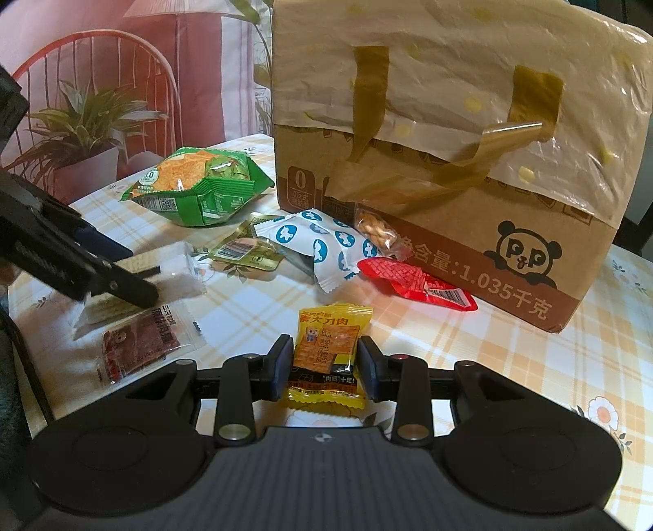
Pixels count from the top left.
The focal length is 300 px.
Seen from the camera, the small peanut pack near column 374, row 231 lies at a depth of 22.1 cm.
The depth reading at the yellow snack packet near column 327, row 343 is 13.9 cm.
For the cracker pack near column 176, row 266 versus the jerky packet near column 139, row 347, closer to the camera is the jerky packet.
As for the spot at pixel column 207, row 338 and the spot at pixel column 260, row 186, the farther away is the spot at pixel column 260, row 186.
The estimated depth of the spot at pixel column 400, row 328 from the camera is 18.1 cm.
